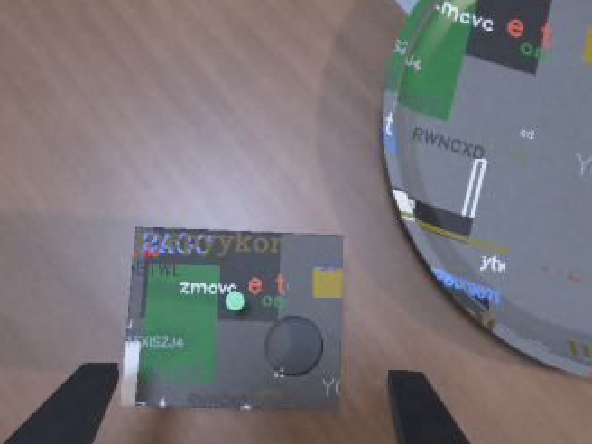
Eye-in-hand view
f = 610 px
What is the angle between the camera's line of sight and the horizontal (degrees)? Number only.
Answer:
82
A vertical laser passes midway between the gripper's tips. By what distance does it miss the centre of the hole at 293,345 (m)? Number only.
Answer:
0.013
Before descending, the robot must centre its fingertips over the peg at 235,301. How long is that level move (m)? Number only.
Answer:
0.018
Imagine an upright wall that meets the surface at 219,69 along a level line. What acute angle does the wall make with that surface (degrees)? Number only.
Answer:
90
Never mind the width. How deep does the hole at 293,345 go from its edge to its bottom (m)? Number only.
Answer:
0.007
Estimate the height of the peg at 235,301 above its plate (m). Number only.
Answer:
0.017
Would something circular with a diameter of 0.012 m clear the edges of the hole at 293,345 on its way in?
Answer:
Yes
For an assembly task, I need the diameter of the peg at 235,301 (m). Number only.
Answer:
0.005
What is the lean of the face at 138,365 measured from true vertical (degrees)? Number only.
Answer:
90
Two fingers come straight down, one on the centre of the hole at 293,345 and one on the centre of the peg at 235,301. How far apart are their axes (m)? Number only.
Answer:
0.022
